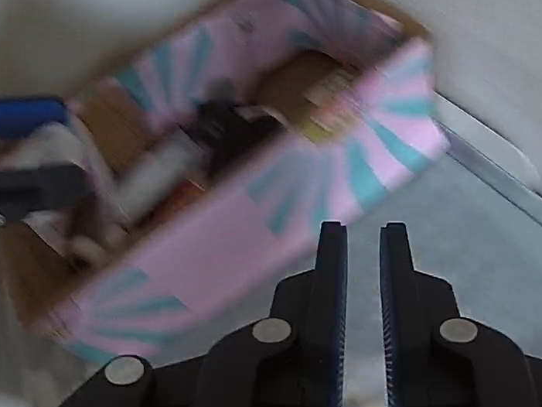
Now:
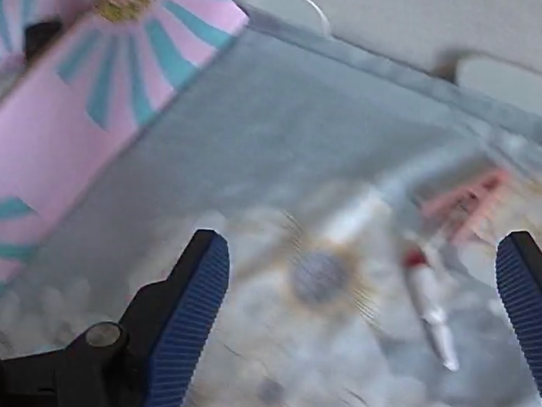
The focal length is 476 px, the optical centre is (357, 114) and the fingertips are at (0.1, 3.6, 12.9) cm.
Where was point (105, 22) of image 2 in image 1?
[308, 144]
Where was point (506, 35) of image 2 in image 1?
out of view
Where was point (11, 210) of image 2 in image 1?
[164, 305]
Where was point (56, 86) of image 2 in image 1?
[244, 204]
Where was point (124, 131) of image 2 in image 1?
[296, 239]
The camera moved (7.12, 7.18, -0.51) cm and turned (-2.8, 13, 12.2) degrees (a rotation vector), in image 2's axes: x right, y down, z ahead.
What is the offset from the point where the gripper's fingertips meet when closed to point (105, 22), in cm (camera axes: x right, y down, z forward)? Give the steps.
Match in image 1: (308, 144)
Lens distortion: too large to triangulate
Estimated depth ≈ 25.9 cm
Right of the camera ≈ -15.5 cm
Down from the camera ≈ -5.6 cm
Offset = (right, down, depth) − fingertips = (-15.5, -5.6, 25.9) − (0.1, 3.6, 12.9) = (-15.6, -9.2, 13.0) cm
Would closing now pinch that exact spot? no
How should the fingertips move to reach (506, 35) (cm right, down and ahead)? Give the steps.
Match in image 1: out of view, so can't triangulate
Estimated depth ≈ 27.0 cm
Right of the camera ≈ 8.8 cm
Down from the camera ≈ -4.7 cm
Offset = (right, down, depth) − fingertips = (8.8, -4.7, 27.0) − (0.1, 3.6, 12.9) = (8.7, -8.3, 14.1) cm
Would closing now pinch that exact spot? no
